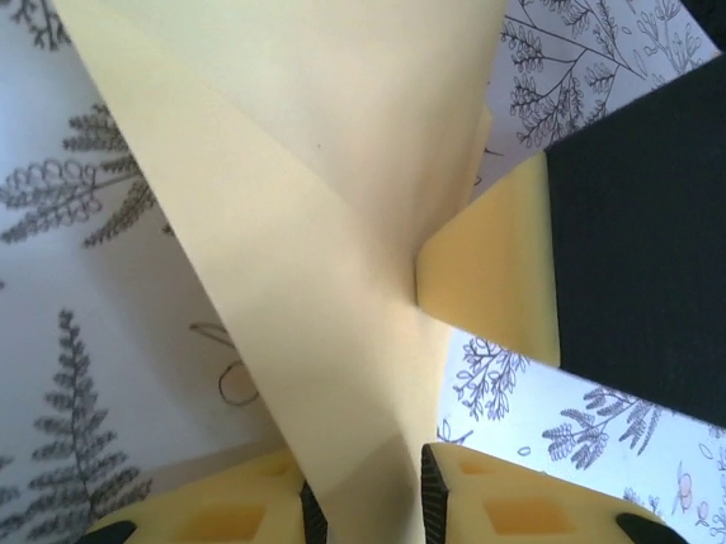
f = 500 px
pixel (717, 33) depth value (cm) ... 21.8
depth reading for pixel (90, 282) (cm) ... 7.6
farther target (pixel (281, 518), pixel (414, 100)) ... pixel (414, 100)
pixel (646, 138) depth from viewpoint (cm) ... 7.0
